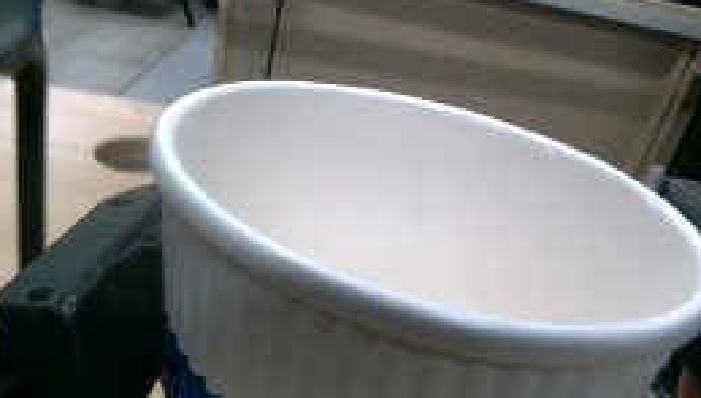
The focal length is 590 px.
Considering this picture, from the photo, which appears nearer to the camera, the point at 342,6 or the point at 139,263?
the point at 139,263

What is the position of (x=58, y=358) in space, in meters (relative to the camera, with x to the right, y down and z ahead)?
(-0.032, 0.017, 0.065)

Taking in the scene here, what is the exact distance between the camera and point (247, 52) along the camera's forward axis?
1459 millimetres

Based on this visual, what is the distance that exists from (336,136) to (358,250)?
24 millimetres

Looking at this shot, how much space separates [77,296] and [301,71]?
1460 millimetres

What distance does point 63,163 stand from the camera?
32.9 centimetres

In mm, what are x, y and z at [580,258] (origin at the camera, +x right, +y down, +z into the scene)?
(39, 10, 98)

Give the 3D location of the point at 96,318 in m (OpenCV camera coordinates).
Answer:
(-0.029, 0.014, 0.069)

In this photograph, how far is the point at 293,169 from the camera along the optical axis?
10.8 cm

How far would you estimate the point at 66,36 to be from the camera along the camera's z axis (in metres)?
2.538

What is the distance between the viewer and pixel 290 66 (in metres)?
1.476

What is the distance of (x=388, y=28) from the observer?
56.34 inches

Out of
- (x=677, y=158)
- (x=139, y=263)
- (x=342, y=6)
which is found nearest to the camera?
(x=139, y=263)

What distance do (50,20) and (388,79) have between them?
1.970m

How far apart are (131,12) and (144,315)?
3361 mm

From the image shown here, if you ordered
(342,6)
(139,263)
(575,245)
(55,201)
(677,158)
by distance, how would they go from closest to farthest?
(139,263)
(575,245)
(55,201)
(677,158)
(342,6)

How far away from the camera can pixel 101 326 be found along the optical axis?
0.070 meters

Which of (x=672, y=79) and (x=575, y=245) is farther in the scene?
(x=672, y=79)

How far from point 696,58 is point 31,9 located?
192.8 cm

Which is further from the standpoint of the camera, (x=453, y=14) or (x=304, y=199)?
(x=453, y=14)

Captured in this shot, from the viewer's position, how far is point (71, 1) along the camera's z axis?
3.052m

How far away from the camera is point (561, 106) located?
151.2 cm

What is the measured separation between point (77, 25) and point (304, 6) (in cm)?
175.4
